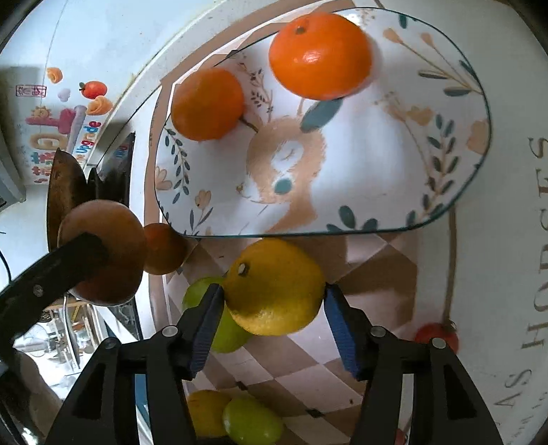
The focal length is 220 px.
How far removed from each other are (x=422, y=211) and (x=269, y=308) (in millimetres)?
82

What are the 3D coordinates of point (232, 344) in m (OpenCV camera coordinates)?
(-0.028, 0.083, 0.131)

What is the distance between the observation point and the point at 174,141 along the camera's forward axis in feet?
0.678

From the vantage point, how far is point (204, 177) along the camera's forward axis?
0.189 metres

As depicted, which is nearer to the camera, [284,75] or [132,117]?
[284,75]

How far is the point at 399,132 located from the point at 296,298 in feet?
0.347

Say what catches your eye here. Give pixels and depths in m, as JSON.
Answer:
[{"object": "yellow citrus", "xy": [275, 286], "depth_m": 0.094}]

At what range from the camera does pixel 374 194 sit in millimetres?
107

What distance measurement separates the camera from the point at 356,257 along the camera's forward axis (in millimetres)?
125

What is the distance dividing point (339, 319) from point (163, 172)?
0.688ft

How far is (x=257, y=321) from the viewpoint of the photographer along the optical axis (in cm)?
9.5

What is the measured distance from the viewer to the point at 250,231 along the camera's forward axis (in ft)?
0.440

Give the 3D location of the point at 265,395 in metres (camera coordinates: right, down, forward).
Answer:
(-0.008, 0.164, 0.161)

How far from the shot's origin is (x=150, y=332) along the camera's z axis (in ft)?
0.946

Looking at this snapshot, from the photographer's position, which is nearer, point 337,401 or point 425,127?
point 425,127

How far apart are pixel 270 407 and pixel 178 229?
0.636 ft

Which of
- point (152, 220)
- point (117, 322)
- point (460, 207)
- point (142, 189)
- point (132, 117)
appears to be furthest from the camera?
point (117, 322)

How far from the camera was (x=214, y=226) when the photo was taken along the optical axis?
0.158 m
